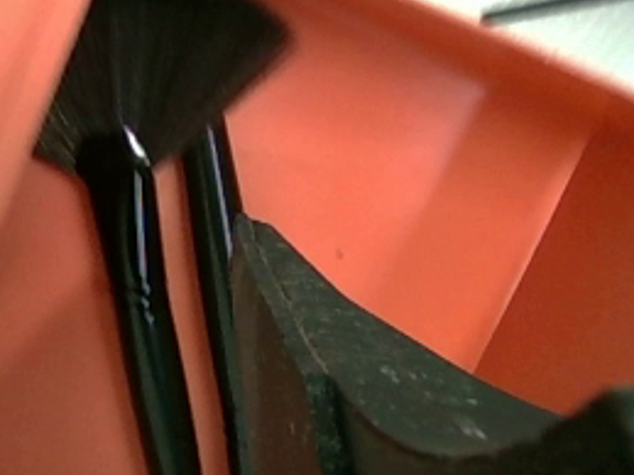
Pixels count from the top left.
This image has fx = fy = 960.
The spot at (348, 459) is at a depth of 2.8 in.
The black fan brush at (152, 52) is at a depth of 8.2 in.
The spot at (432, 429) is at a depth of 2.9 in.
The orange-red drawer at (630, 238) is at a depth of 8.8 in.
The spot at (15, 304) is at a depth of 9.1 in.
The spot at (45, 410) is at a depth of 9.5 in.
